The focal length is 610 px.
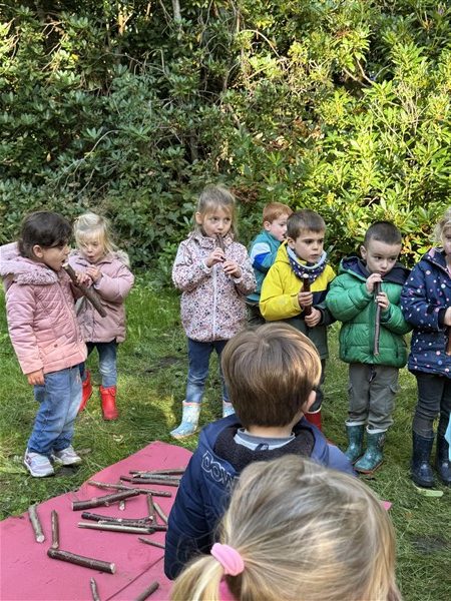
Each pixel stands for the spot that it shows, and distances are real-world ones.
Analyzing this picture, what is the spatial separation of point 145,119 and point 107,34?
190 centimetres

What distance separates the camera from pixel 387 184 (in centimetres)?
732

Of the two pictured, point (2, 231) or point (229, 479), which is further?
point (2, 231)

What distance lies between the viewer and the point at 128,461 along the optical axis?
4.18m

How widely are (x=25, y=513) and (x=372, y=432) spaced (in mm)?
2266

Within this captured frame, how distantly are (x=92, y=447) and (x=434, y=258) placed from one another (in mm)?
2722

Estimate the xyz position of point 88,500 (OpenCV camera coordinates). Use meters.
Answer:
(-0.83, 1.21, 3.69)

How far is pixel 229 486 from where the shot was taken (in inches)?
77.2

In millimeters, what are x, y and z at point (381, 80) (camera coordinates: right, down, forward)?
(2159, -3048, 8445)

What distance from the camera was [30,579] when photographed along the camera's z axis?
3.01 m

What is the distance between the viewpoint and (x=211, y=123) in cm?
837

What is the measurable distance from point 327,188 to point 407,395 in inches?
123

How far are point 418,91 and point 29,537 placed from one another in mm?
6554

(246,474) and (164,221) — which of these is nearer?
(246,474)

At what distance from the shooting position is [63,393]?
153 inches

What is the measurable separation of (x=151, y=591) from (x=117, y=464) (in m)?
1.29

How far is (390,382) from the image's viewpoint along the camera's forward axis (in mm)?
4051

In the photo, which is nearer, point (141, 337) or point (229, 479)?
point (229, 479)

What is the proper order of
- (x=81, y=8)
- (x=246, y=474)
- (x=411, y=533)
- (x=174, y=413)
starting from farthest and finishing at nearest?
1. (x=81, y=8)
2. (x=174, y=413)
3. (x=411, y=533)
4. (x=246, y=474)

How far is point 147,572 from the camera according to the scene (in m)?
3.08

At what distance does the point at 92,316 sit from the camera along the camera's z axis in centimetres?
471

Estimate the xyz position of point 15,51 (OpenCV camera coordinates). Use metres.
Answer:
(-3.15, -3.74, 9.15)

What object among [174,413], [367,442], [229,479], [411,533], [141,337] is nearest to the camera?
[229,479]
